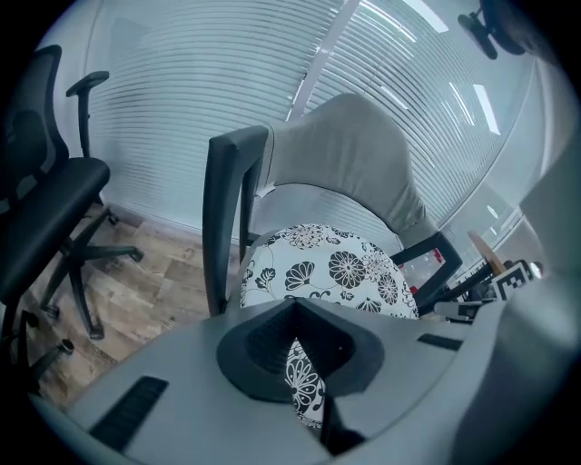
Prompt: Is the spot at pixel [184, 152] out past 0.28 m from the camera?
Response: Yes.

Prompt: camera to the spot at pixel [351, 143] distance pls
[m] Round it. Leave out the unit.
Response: 0.29

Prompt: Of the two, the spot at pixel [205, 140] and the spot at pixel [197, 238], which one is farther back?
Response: spot at pixel [197, 238]

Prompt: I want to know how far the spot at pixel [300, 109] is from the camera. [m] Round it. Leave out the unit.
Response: 0.32

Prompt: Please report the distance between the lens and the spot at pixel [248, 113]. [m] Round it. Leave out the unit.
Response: 0.33

